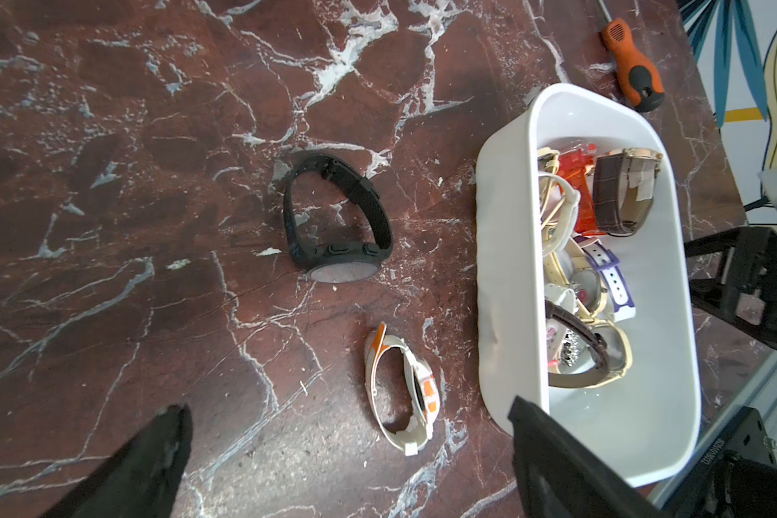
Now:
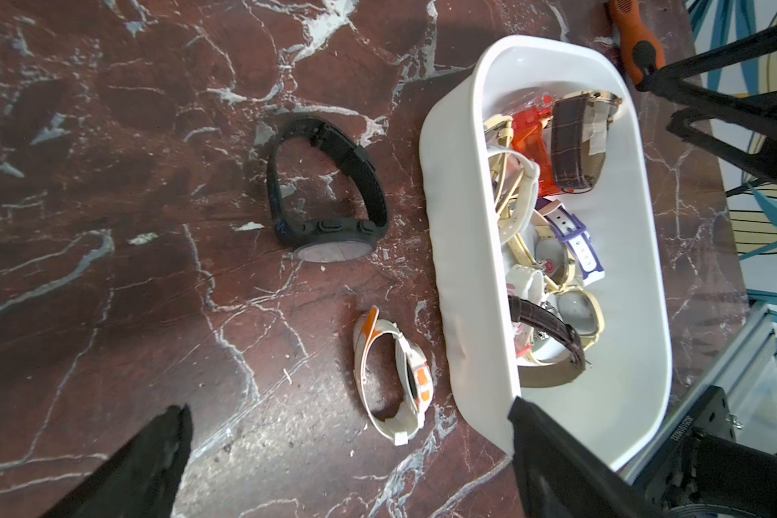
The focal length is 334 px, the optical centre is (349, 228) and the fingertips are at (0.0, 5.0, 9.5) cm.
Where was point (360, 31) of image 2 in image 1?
[364, 76]
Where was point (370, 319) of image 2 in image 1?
[378, 334]
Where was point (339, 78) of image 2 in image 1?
[346, 118]
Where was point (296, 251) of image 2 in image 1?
[309, 272]
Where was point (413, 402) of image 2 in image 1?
[422, 413]
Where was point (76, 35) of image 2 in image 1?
[127, 97]
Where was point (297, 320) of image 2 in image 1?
[312, 336]
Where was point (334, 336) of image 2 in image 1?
[346, 351]
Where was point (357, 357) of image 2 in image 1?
[367, 371]
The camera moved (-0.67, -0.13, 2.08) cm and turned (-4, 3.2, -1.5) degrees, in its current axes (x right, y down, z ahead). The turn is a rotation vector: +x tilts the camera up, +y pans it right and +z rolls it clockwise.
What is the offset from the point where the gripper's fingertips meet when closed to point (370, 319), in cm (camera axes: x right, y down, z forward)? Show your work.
Same point in image 1: (378, 334)
Lens distortion: small, but non-square pixels can throw off triangulation
Depth by eye ≈ 19.2 cm
Right of the camera ≈ 1.2 cm
Down from the camera ≈ 4.9 cm
Offset = (right, down, depth) − fingertips = (1.2, 4.9, 19.2) − (0.0, 5.0, 9.5) = (1.2, -0.1, 9.7) cm
Between the fingers? no
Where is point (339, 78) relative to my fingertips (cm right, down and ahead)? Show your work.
Same point in image 1: (346, 118)
Lens distortion: small, but non-square pixels can throw off triangulation
Depth by eye ≈ 21.0 cm
Right of the camera ≈ -0.7 cm
Down from the camera ≈ -8.9 cm
Offset = (right, down, depth) − fingertips = (-0.7, -8.9, 21.0) − (0.0, 5.0, 9.5) = (-0.7, -13.9, 11.5) cm
Between the fingers? no
